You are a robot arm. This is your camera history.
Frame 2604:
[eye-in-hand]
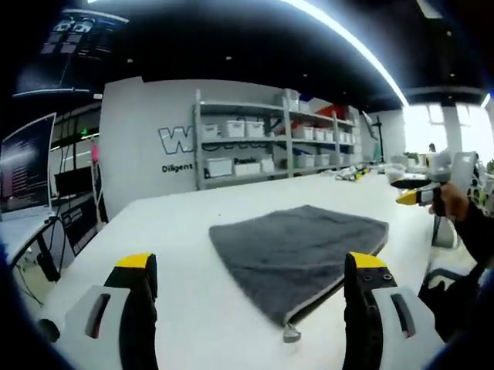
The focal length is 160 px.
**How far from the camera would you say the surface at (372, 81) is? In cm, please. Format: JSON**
{"estimate_cm": 251.1}

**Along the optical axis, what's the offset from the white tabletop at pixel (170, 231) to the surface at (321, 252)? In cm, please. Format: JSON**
{"estimate_cm": -16.2}

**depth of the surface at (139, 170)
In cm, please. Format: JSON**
{"estimate_cm": 220.4}

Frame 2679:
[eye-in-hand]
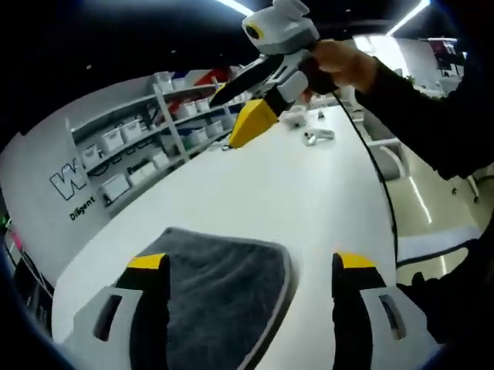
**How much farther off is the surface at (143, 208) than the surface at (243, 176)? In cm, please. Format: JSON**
{"estimate_cm": 11.7}

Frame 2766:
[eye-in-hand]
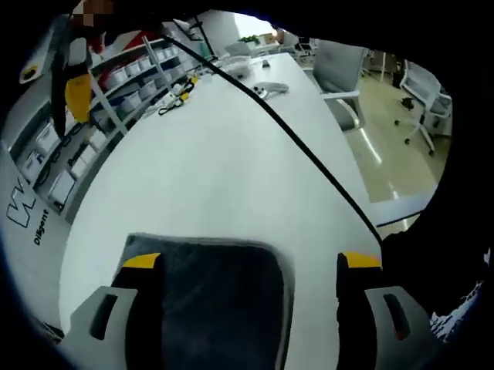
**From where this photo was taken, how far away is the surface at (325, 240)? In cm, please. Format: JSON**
{"estimate_cm": 19.3}

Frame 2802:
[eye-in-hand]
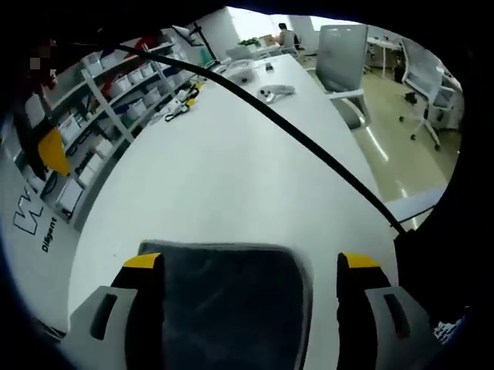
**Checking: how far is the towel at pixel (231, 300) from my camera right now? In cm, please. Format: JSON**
{"estimate_cm": 17.4}

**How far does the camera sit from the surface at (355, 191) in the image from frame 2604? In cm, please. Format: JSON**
{"estimate_cm": 72.5}

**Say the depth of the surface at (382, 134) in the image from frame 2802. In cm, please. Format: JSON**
{"estimate_cm": 126.3}

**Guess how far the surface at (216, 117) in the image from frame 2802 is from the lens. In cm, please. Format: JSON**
{"estimate_cm": 56.0}

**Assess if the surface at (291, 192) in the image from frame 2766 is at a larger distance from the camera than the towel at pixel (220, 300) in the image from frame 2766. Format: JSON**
{"estimate": true}

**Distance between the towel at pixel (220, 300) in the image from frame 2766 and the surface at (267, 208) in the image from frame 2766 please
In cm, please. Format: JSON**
{"estimate_cm": 15.2}

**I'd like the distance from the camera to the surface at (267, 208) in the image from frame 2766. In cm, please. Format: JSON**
{"estimate_cm": 24.9}

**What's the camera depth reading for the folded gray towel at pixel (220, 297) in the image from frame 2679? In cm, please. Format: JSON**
{"estimate_cm": 17.1}

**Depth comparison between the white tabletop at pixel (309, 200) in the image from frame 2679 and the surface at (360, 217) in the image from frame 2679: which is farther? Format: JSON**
{"estimate": "white tabletop at pixel (309, 200) in the image from frame 2679"}

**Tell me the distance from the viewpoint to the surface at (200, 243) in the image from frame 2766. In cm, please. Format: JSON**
{"estimate_cm": 22.9}

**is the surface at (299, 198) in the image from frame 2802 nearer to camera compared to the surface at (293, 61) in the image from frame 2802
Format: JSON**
{"estimate": true}

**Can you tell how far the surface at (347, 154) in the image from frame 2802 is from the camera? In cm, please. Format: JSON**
{"estimate_cm": 26.7}

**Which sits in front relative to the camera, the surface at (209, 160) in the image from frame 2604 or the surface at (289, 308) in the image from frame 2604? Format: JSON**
{"estimate": "surface at (289, 308) in the image from frame 2604"}

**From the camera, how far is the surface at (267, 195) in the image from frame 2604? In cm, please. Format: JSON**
{"estimate_cm": 82.2}

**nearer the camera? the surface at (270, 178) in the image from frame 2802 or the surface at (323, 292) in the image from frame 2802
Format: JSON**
{"estimate": "surface at (323, 292) in the image from frame 2802"}

